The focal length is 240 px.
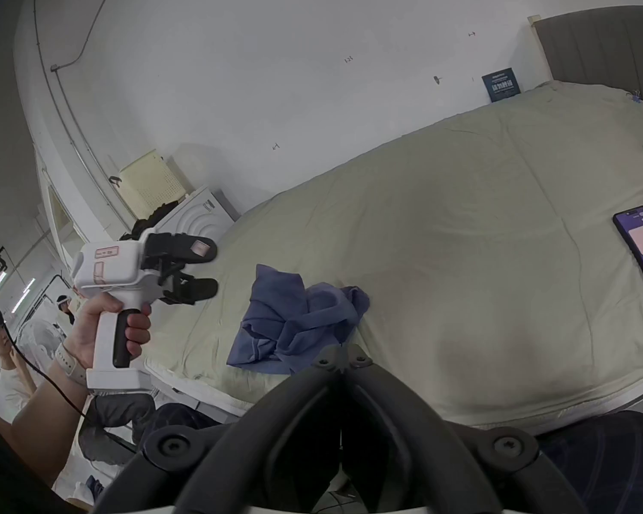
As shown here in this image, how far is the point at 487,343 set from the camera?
0.215 m

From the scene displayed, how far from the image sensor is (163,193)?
60.18 inches

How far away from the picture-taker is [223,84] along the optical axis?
46.34 inches

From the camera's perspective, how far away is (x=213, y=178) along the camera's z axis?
1.696 metres

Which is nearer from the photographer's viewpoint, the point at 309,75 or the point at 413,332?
the point at 413,332

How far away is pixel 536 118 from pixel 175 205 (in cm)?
184.8

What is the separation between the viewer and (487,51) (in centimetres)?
66.7

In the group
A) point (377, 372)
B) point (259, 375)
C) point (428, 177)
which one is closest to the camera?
point (377, 372)

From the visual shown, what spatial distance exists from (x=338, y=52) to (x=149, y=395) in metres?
1.977

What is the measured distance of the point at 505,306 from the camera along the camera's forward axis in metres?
0.229

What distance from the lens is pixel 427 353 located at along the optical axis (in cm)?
25.3

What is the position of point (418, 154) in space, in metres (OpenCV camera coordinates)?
(0.313, -0.332, 0.702)

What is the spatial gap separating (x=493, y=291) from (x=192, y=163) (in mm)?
2023

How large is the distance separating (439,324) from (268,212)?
3.493ft

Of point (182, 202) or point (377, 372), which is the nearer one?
point (377, 372)

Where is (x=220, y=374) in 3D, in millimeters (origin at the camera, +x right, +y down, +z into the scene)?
(-213, 245, 446)

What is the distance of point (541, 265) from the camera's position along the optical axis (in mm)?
224

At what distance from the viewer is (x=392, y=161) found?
2.593 ft

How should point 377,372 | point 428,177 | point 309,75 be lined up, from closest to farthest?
point 377,372 < point 428,177 < point 309,75

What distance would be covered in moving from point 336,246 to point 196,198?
135.4 centimetres

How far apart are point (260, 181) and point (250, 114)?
466 mm

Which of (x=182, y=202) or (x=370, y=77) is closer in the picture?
(x=370, y=77)

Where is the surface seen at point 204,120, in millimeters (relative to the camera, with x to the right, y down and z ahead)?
(-819, -914, 1378)
